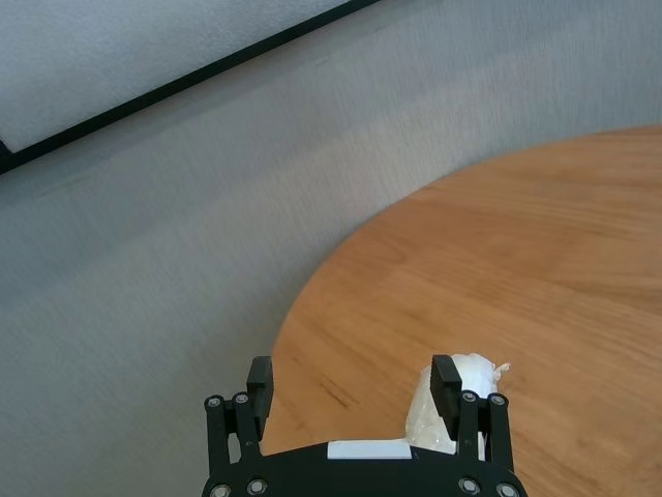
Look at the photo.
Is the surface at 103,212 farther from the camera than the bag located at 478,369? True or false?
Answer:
true
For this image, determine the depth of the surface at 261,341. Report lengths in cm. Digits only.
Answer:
57.3
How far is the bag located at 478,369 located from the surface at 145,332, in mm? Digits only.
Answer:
412
